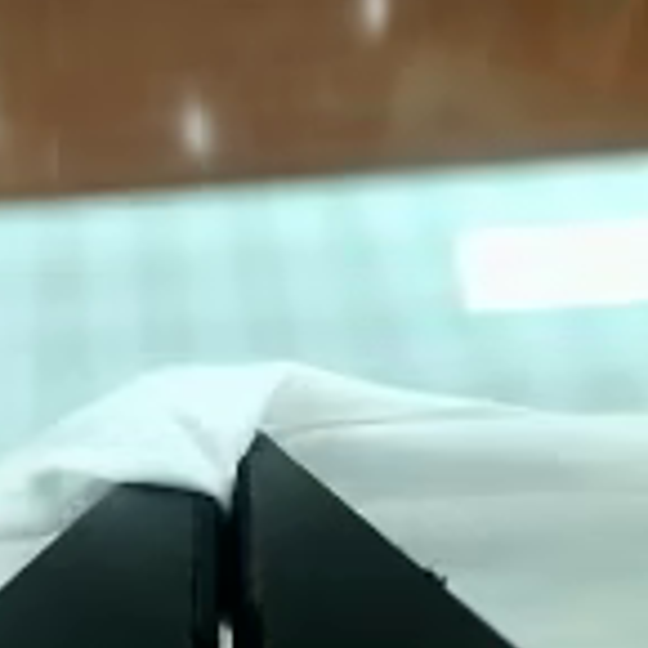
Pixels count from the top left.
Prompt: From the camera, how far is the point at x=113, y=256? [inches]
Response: It's about 34.0in away.

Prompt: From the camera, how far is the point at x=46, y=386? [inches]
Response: It's about 30.8in away.

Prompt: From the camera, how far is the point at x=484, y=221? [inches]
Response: It's about 35.8in away.

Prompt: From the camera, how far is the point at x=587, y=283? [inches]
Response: It's about 34.3in away.

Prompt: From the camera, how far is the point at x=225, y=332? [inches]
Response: It's about 32.3in away.

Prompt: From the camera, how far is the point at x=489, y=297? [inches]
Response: It's about 33.8in away.

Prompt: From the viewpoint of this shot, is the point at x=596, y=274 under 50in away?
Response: Yes

